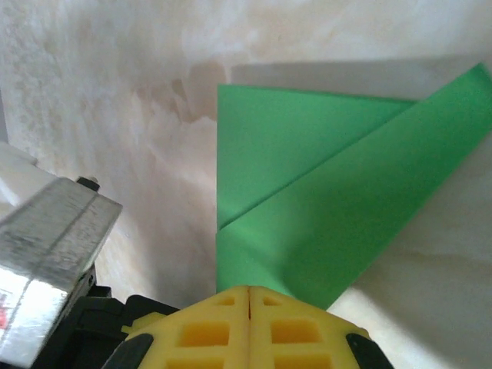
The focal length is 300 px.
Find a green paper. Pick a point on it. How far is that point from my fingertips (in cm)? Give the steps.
Where the fingertips would meet: at (248, 302), depth ≈ 9.3 cm
Green paper: at (304, 242), depth ≈ 10.7 cm
Forward = object depth − fingertip depth = 10.7 − 9.3 = 1.4 cm
Right of the fingertips ≈ 2.0 cm
Down from the fingertips ≈ -1.6 cm
Total distance = √(forward² + right² + down²) = √(1.4² + 2.0² + (-1.6)²) = 2.9 cm
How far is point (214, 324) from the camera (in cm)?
7.1
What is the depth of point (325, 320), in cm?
6.9
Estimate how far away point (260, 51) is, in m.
0.108
